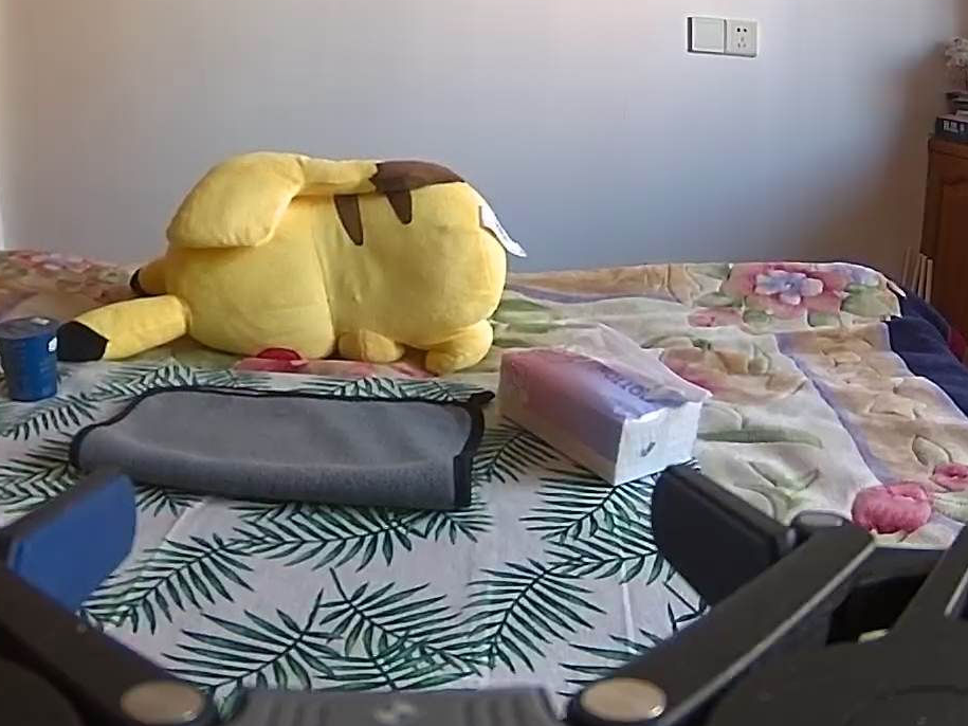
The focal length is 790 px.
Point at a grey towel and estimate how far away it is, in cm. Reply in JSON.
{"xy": [273, 447], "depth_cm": 57.8}
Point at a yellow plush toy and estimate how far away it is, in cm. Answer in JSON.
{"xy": [290, 251], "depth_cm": 83.2}
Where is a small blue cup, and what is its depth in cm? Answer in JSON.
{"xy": [25, 342], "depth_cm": 65.2}
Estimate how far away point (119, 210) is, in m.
1.987
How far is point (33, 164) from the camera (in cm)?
198.3
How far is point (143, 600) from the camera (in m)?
0.402
